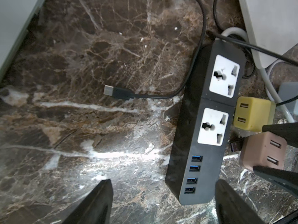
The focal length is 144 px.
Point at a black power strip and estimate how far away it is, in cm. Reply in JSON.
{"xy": [208, 173], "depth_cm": 15.1}
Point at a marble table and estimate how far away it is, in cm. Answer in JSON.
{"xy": [91, 66], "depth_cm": 12.4}
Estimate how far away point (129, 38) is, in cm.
13.4
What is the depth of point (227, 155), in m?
0.204
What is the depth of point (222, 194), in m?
0.084
